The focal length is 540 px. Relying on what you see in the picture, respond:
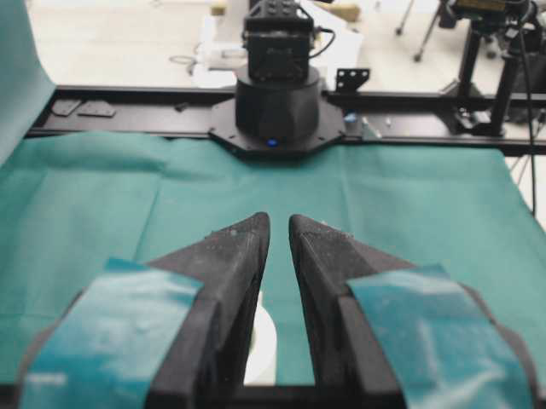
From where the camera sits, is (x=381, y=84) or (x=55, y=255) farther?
(x=381, y=84)

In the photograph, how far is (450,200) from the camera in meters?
0.676

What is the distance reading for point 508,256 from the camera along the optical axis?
1.911ft

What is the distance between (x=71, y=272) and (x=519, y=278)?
45.9 centimetres

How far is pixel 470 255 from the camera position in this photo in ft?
1.911

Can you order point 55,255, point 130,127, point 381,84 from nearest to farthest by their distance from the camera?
point 55,255 → point 130,127 → point 381,84

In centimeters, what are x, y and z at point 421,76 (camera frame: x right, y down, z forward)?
(86.1, -68.2, 296.4)

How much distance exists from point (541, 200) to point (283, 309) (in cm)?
39.4

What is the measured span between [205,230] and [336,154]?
0.805 ft

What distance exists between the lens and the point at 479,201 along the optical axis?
675mm

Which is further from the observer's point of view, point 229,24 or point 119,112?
point 229,24

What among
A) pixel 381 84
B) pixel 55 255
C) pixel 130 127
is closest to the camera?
pixel 55 255

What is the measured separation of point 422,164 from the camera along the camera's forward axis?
0.747 meters

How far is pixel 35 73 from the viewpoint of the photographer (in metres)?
0.901

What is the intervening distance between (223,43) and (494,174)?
2524 mm

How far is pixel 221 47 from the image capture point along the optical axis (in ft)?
9.779

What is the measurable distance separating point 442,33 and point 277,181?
10.934ft

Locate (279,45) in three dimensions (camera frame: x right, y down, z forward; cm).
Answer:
(2.2, -21.0, 73.3)

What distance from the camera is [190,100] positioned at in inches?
36.78

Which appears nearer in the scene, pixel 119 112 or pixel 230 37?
pixel 119 112

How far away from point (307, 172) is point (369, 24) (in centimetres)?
339.4

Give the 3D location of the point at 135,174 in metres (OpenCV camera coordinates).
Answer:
(-0.171, -0.035, 0.722)

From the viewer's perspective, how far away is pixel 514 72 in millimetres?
795
